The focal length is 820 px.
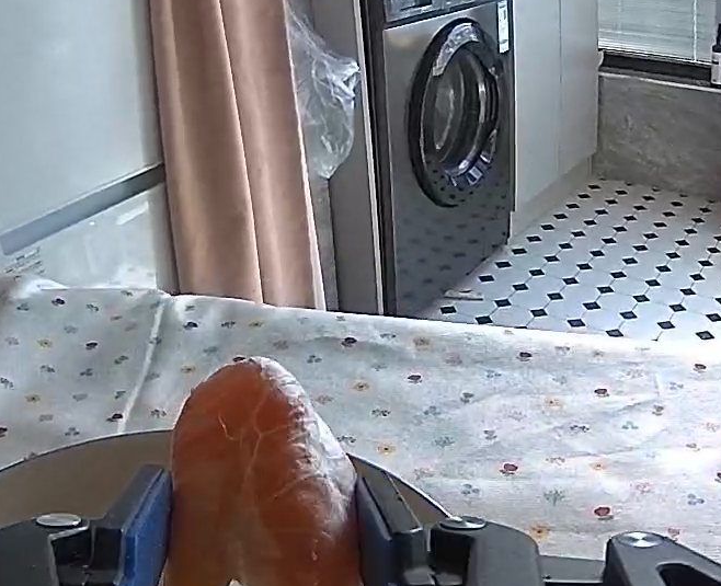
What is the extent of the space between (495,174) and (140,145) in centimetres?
112.7

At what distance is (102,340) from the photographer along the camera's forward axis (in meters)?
0.431

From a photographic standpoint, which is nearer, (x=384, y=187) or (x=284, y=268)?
(x=284, y=268)

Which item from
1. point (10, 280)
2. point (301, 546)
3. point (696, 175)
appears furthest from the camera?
point (696, 175)

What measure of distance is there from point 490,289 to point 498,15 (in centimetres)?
67.7

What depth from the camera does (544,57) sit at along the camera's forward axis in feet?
7.186

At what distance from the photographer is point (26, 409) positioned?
36.8 cm

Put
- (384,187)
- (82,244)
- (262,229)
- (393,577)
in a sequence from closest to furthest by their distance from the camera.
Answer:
(393,577), (82,244), (262,229), (384,187)

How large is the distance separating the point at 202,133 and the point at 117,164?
14.1 centimetres

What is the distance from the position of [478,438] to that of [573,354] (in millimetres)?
84

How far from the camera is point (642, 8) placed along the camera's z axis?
2501 mm

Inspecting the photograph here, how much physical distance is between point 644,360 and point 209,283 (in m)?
0.975

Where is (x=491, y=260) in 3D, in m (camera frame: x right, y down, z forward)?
(0.350, -0.087, 2.167)

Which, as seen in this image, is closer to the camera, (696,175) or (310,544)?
(310,544)

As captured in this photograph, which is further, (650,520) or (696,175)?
(696,175)

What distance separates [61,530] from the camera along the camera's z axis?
0.094 metres

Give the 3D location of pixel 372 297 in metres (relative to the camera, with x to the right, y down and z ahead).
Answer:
(0.025, 0.009, 1.773)

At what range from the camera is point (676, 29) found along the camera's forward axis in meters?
2.465

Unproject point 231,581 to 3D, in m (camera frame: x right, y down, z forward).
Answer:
(-0.019, 0.043, 0.116)

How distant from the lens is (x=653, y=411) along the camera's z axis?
347mm

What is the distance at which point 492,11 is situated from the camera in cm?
188.9

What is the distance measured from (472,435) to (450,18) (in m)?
1.561

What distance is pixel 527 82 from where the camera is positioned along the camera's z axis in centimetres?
213.4
